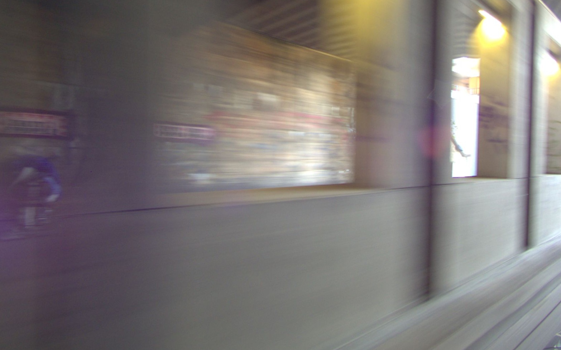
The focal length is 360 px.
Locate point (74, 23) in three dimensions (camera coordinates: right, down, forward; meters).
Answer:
(-0.89, -0.63, 1.52)

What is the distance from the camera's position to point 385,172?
9.79ft

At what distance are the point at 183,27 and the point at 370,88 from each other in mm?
1838

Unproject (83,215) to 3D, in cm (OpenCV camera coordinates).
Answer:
(-387, 76, 704)

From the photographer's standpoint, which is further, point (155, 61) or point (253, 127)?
point (253, 127)

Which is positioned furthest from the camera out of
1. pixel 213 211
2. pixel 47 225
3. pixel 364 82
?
pixel 213 211

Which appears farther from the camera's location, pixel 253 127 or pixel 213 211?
pixel 253 127

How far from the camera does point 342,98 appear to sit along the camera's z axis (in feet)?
10.8

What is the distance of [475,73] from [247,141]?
590 cm

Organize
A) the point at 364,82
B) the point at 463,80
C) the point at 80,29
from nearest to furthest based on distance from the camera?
the point at 80,29
the point at 364,82
the point at 463,80

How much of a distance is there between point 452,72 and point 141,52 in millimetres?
3153

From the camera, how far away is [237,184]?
9.60m

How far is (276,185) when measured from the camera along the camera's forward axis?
9.31 ft

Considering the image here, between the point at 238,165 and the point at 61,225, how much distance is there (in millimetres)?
4396

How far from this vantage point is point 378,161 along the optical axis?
303 cm

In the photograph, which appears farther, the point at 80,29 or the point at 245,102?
the point at 245,102

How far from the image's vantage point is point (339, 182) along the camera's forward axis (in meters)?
3.24

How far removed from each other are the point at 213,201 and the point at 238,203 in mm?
658

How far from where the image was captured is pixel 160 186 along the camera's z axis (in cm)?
824

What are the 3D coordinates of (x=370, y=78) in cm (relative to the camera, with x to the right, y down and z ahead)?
(79, -81, 306)

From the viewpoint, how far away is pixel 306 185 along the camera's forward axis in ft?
9.81

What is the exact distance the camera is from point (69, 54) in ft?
4.97

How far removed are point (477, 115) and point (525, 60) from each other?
933 millimetres
